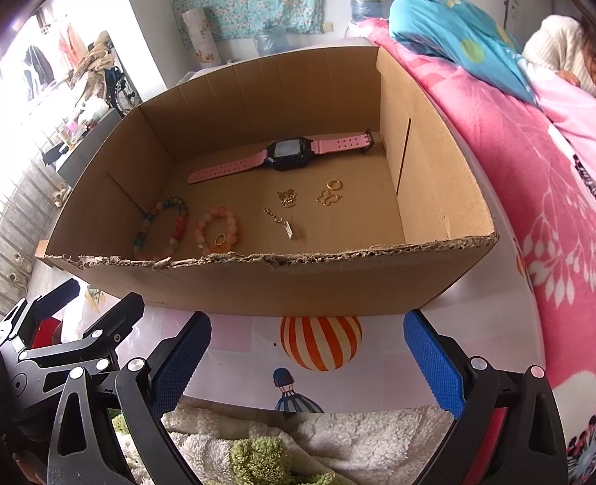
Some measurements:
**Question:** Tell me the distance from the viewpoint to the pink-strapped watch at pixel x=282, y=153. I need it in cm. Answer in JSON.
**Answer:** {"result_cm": 24.6}

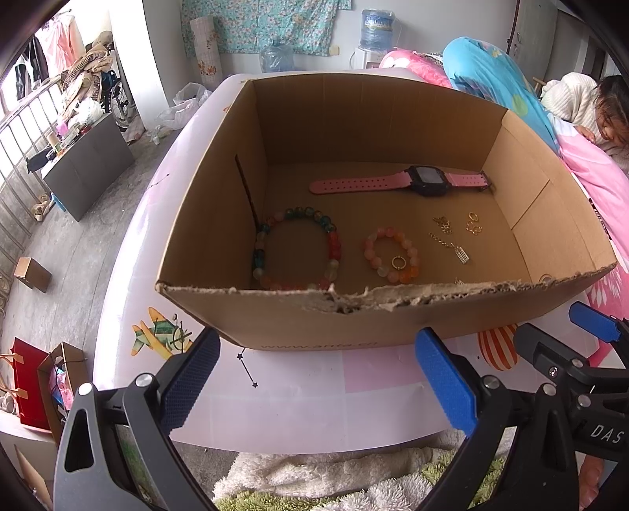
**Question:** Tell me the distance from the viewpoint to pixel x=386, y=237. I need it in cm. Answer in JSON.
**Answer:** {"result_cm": 21.5}

